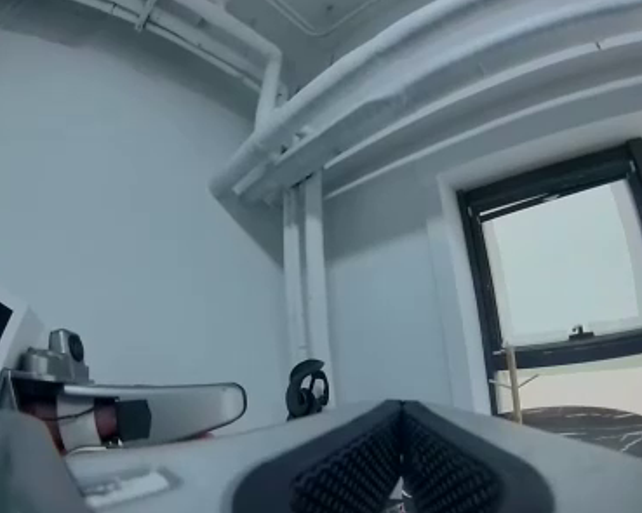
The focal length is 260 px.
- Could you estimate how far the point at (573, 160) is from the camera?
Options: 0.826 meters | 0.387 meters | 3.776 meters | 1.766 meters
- 0.826 meters
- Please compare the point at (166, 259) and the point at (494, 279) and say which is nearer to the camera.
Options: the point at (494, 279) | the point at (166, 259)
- the point at (494, 279)
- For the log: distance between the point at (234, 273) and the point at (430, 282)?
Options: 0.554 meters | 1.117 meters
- 1.117 meters
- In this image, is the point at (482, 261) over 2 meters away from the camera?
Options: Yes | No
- No
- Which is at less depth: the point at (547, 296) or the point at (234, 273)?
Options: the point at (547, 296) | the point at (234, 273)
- the point at (547, 296)
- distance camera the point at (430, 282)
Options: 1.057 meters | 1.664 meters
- 1.057 meters
